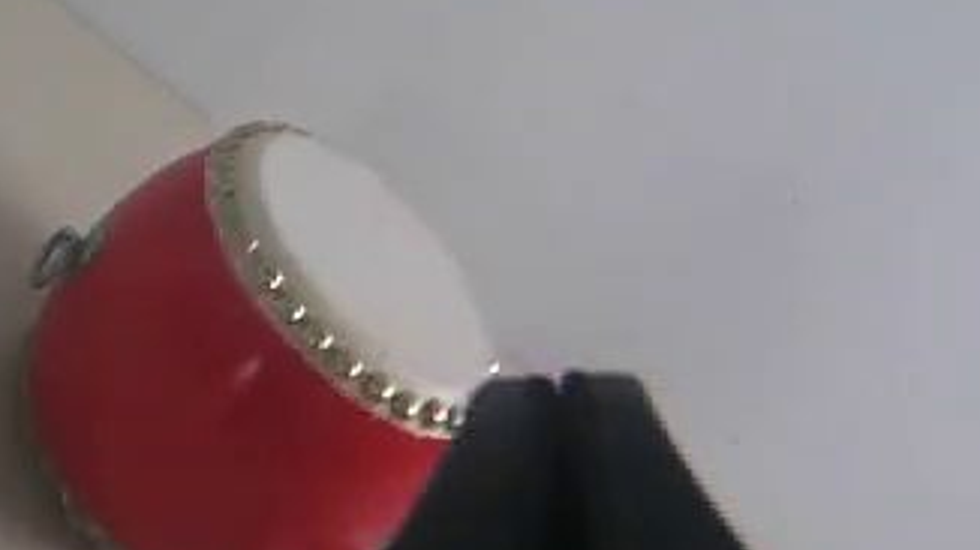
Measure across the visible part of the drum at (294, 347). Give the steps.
Physical size ~ 14.5 cm
Edges: (50, 476), (454, 264)
Size in pixels = sqrt((454 - 50)**2 + (476 - 264)**2) = 456 px
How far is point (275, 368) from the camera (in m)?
0.411
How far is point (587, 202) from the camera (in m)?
0.745
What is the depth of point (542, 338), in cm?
78.0
